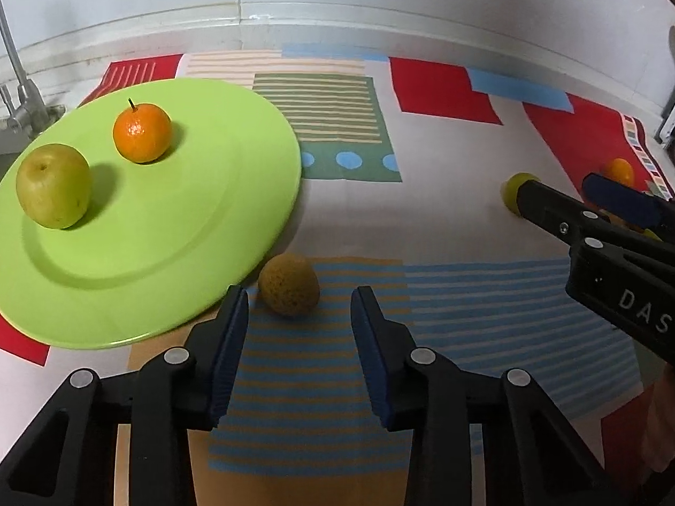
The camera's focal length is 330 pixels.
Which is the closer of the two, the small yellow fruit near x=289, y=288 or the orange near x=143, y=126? The small yellow fruit.
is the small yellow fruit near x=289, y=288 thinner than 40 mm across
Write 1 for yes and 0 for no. 1
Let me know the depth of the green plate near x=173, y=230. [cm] ~16.7 cm.
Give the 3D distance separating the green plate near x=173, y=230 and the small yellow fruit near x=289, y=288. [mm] ~76 mm.
